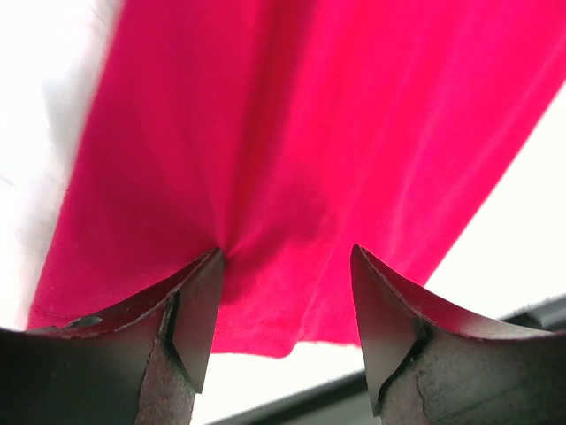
Is the fabric seen at (281, 133) less than 2.6 inches away from the gripper tips or not? Answer: Yep.
